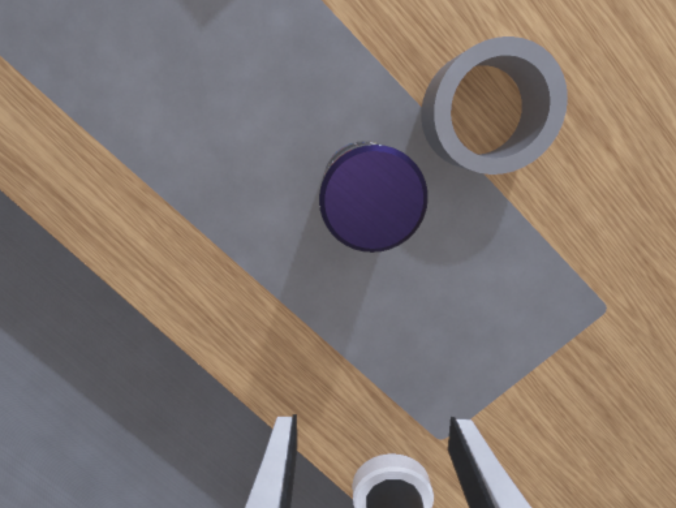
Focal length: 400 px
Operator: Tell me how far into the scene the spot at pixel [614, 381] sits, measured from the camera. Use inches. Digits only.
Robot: 17
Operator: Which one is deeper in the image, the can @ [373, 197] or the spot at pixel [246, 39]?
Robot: spot at pixel [246, 39]
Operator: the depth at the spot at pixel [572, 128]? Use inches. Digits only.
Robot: 14
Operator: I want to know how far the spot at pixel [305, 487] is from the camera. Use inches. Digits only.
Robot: 33
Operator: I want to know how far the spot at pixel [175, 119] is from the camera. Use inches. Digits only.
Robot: 14
